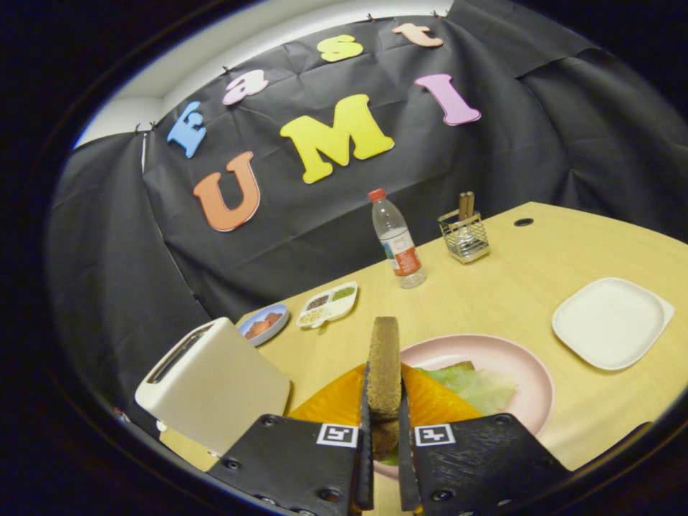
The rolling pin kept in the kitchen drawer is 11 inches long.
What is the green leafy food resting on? A pink plate
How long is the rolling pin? 11 inches
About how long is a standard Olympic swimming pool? An Olympic swimming pool is 50 metres long.
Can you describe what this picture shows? A gripper holds a brown, bread-like slice over a pink plate on a light wooden table, with a white toaster, a bottle and other dishes around it, and colourful letters on a black curtain behind.
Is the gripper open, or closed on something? The gripper is closed on a brown slice that looks like bread.
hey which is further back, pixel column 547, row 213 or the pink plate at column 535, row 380 pixel column 547, row 213
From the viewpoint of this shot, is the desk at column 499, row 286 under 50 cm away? Yes.
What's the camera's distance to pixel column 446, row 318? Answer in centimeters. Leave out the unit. 30.6
